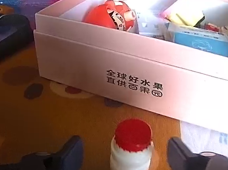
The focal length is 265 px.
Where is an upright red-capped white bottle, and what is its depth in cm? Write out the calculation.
Location: (131, 153)
Opposite edges: (110, 150), (153, 153)
Apparent size = sqrt((153 - 110)^2 + (153 - 150)^2) = 43 px
Real size ≈ 2.3 cm
Distance = focal length * real size / apparent size = 265 * 2.3 / 43 = 14.2 cm
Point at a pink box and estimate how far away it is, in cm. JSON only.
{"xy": [148, 84], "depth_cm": 20.7}
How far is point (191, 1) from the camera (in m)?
0.31
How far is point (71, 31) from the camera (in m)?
0.21
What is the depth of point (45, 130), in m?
0.20
